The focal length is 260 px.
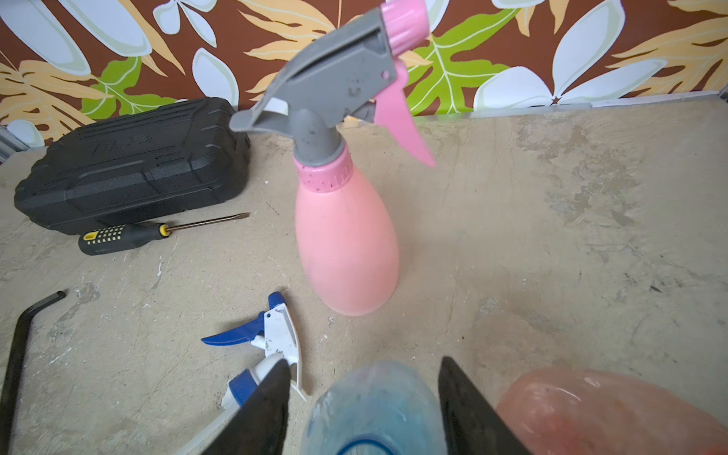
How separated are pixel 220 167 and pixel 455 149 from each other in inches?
11.39

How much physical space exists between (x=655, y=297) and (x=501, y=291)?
121 millimetres

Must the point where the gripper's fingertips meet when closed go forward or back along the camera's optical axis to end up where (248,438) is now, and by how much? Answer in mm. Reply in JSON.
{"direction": "back", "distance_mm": 33}

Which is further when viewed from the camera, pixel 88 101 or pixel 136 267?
pixel 88 101

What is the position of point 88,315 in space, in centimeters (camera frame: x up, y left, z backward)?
(-8.8, 29.2, -27.2)

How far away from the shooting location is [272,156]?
372 millimetres

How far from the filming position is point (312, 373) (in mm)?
217

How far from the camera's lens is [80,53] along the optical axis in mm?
364

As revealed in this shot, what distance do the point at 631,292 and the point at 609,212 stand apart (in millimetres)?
80

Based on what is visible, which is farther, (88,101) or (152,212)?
(88,101)

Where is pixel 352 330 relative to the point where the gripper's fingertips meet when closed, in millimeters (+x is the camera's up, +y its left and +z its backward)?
(-37, 10, -136)

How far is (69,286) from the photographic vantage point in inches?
11.63

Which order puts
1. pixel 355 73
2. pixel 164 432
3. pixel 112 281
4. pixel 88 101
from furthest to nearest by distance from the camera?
pixel 88 101 → pixel 112 281 → pixel 164 432 → pixel 355 73

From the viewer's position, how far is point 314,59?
0.312 feet

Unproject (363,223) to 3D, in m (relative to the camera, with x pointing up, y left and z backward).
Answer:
(0.002, -0.001, -0.158)

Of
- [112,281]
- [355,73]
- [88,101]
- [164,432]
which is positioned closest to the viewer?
[355,73]

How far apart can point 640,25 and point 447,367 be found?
45.2 centimetres

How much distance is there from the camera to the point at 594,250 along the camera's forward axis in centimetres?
24.1

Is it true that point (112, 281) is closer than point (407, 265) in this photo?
No

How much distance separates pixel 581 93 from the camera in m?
0.365

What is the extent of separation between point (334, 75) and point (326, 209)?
0.216ft

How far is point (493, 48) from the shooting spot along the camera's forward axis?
0.328m

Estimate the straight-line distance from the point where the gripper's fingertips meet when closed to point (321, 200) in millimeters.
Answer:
83

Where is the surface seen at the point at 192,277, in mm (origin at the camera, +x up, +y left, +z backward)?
(-52, 187, -281)

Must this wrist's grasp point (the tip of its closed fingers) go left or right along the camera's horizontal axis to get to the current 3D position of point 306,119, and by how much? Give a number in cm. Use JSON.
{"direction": "left", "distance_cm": 2.5}

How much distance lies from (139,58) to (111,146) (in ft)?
0.471

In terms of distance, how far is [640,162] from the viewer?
0.936 ft
